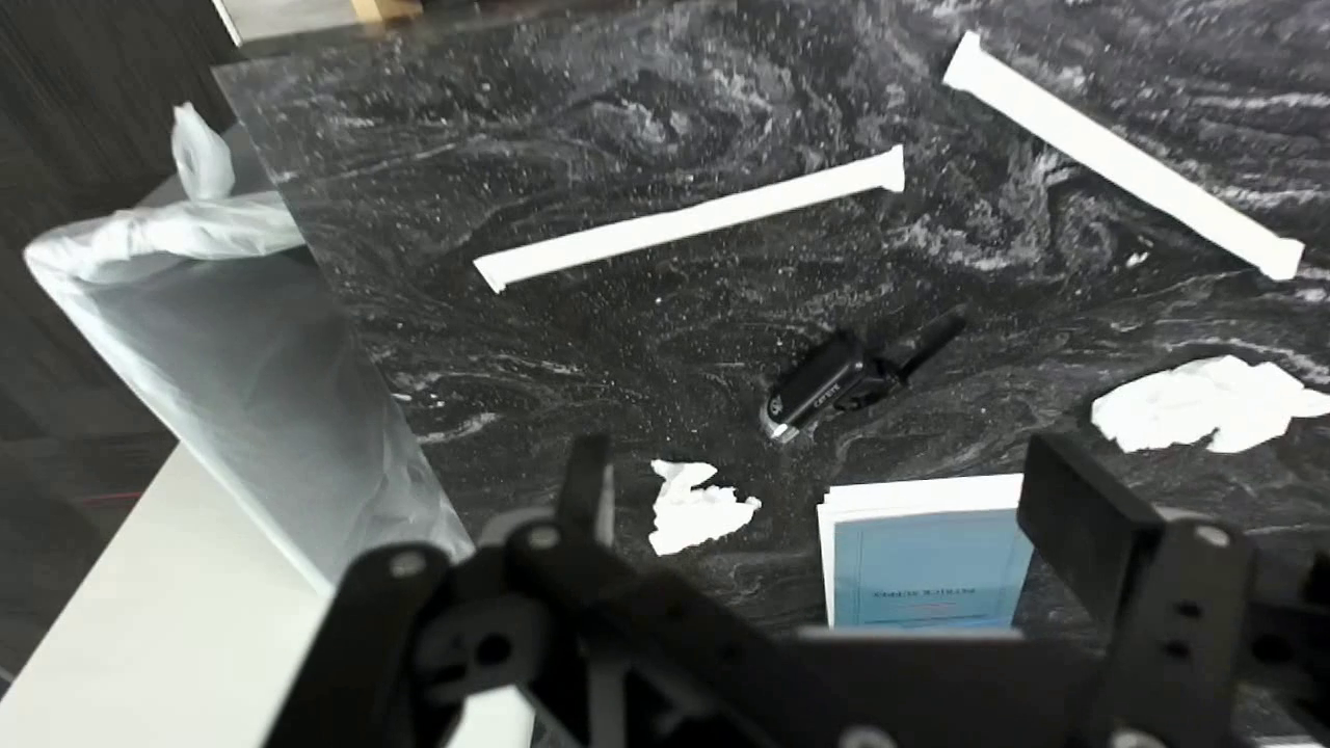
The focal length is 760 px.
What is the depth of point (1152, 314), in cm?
45.9
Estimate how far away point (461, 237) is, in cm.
42.9
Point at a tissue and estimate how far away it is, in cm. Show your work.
Position in the image: (699, 512)
Edge pixels: (653, 507), (754, 510)
Span in the image = √((754 - 653)² + (510 - 507)²) = 101 px
Physical span ≈ 7.9 cm
Depth = focal length · physical span / span in the image = 760 · 7.9 / 101 = 59.4 cm
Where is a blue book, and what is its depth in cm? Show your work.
Position in the image: (930, 567)
Edge pixels: (834, 569), (1026, 567)
Span in the image = √((1026 - 834)² + (569 - 567)²) = 192 px
Physical span ≈ 15.6 cm
Depth = focal length · physical span / span in the image = 760 · 15.6 / 192 = 61.8 cm
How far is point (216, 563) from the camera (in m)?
0.943
